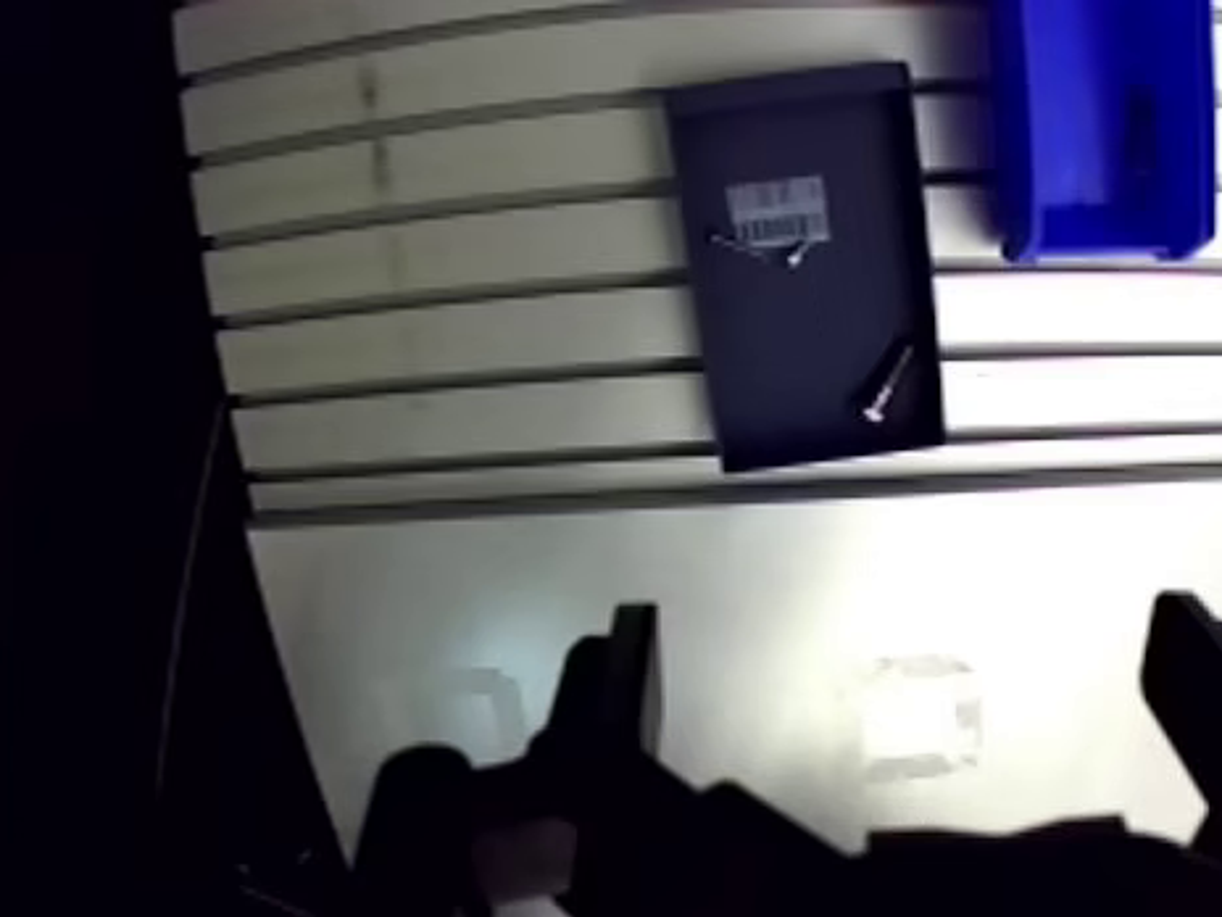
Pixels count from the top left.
> Fingers open to 8.4 in. Is the dark tray at (794,143) narrow enough for them? Reply YES or NO.
YES
> In the picture, is the dark tray at (794,143) further left or further right than the blue bin at (1102,59)?
left
